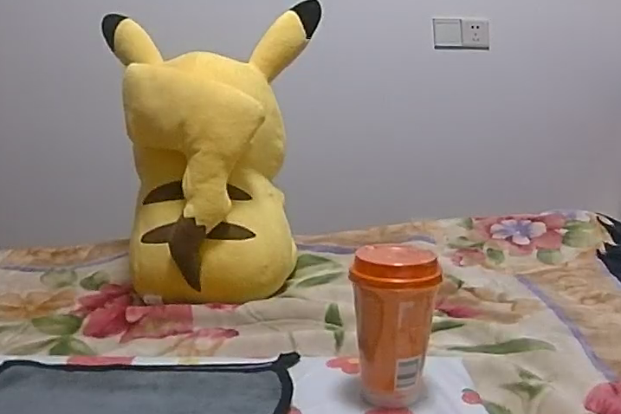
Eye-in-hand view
Q: A pointer held at the plush toy should indicate the cup. Which way in the image does it aim horizontally, right or left?
Options: left | right
A: right
Q: Quick one: tapping the cup to move it farther from the plush toy. left or right side, as seen in the image?
Options: right | left
A: left
Q: Of the cup and the plush toy, is the cup the one that isn't nearer the camera?
Options: no | yes
A: no
Q: Working up from the photo's lower edge, would the cup be met later than the plush toy?
Options: yes | no
A: no
